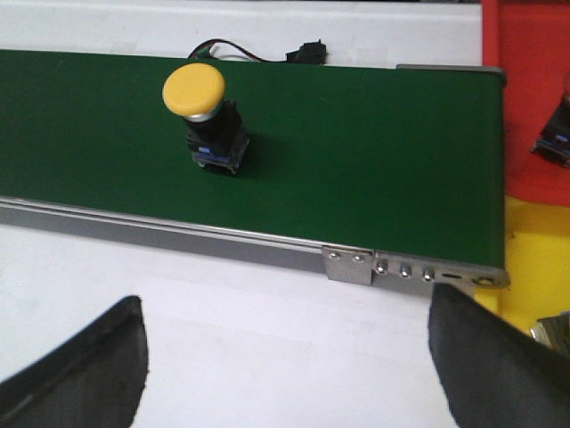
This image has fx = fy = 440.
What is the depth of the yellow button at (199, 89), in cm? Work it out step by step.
Real size ~ 3.6 cm
Edges: (163, 89), (224, 89)
Size in the image = 224 - 163 = 61 px
Distance = focal length * real size / size in the image = 440 * 3.6 / 61 = 26.0 cm
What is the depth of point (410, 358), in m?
0.311
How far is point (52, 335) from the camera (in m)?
0.360
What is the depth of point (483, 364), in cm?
8.7
